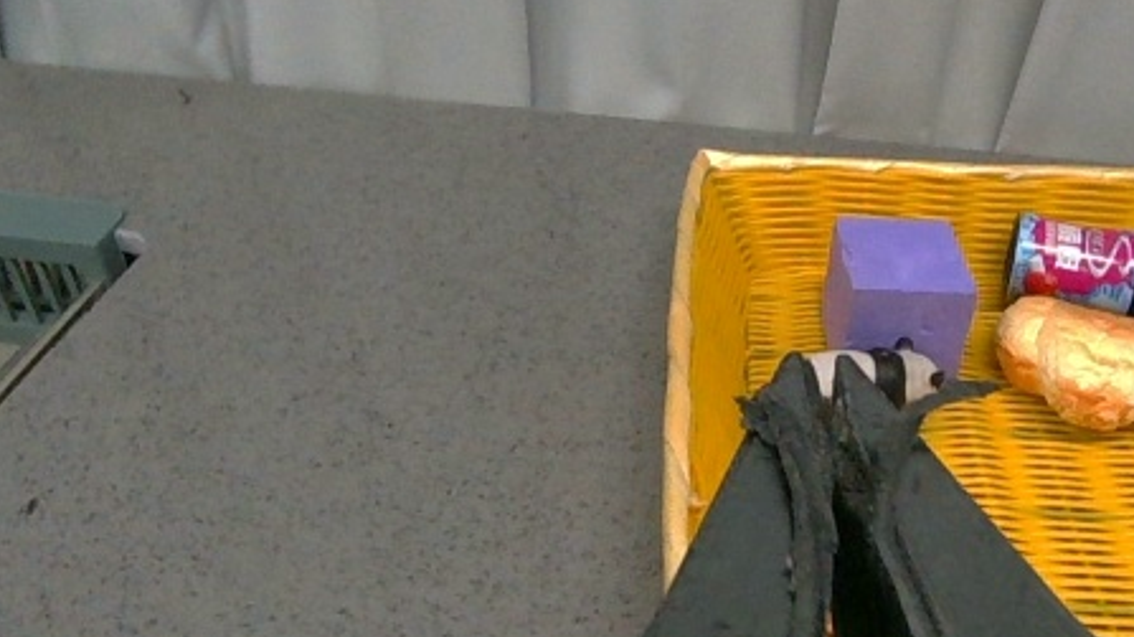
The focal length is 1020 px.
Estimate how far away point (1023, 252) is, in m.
0.52
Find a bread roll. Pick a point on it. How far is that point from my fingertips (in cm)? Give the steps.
Where the fingertips would meet: at (812, 385), depth ≈ 10.2 cm
Bread roll: at (1107, 371), depth ≈ 44.4 cm
Forward = object depth − fingertip depth = 44.4 − 10.2 = 34.2 cm
Right of the fingertips ≈ 16.5 cm
Down from the fingertips ≈ 5.6 cm
Straight-line distance = √(forward² + right² + down²) = √(34.2² + 16.5² + 5.6²) = 38.4 cm
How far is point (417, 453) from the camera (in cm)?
45.3
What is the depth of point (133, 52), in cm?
72.8
